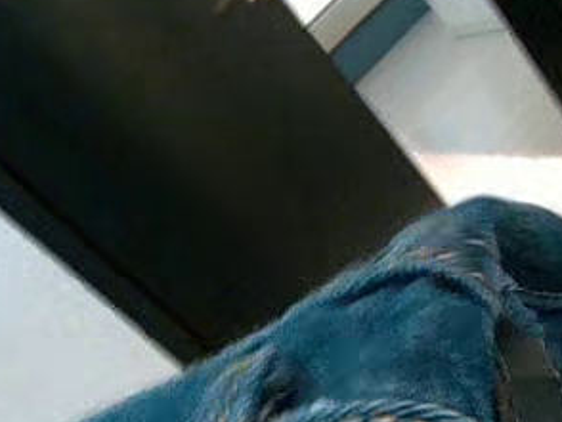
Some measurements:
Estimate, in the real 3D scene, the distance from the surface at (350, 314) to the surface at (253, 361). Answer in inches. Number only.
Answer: 0.5
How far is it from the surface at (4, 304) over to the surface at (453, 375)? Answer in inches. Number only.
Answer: 36.4
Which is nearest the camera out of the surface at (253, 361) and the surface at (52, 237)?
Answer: surface at (253, 361)
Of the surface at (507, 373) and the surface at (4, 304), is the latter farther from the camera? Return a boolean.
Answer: true
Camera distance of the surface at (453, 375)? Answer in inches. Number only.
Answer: 3.2
